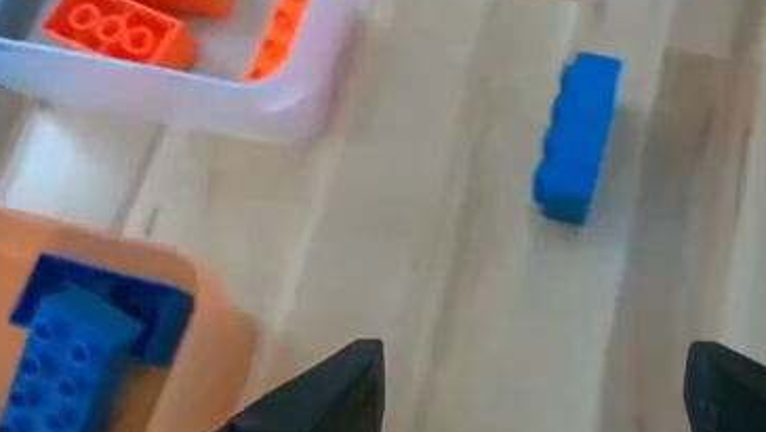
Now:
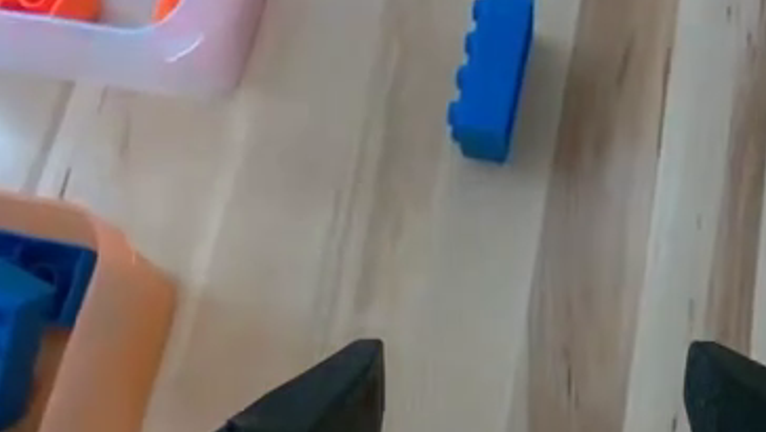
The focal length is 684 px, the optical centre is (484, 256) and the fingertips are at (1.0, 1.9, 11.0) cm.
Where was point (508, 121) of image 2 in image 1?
[591, 186]
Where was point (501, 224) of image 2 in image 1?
[579, 287]
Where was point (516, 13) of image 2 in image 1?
[603, 82]
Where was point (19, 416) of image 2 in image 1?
out of view
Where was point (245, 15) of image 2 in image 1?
[337, 70]
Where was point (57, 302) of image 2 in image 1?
[144, 339]
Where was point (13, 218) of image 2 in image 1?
[111, 256]
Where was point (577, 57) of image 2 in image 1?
[656, 123]
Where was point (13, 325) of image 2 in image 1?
[105, 361]
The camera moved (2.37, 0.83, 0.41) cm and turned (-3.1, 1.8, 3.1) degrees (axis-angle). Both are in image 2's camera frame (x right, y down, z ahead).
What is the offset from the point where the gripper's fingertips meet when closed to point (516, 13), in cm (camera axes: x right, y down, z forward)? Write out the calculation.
In image 1: (603, 82)
Lens distortion: small
With the camera's turn undone = (603, 82) rotated by (3.1, -1.8, -3.1) degrees = (572, 37)
Parallax in x = 572 - 516 = 56 px
Pixels from centre = 572 - 484 = 88 px
Depth = (focal length * move right - pixels from centre * move ahead) / parallax = (684 * 2.37 - 88 * 0.41) / 56 = (1621.08 - 36.08) / 56 = 1585 / 56 = 28.3 cm
Right of the camera = (x - centre x) * depth / focal length = (516 - 484) * 28.3 / 684 = 1.3 cm
Down from the camera = (y - centre y) * depth / focal length = (13 - 256) * 28.3 / 684 = -10.1 cm
Offset = (right, down, depth) - fingertips = (1.3, -10.1, 28.3) - (1.0, 1.9, 11.0) = (0.3, -12.0, 17.3) cm
Would closing now pinch that exact spot? no
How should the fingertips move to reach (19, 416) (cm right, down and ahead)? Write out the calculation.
In image 1: out of view, so can't triangulate
Estimated depth: about 27.2 cm
Right of the camera: about -18.7 cm
Down from the camera: about 6.4 cm
Offset = (right, down, depth) - fingertips = (-18.7, 6.4, 27.2) - (1.0, 1.9, 11.0) = (-19.7, 4.5, 16.2) cm
Would closing now pinch that exact spot? no
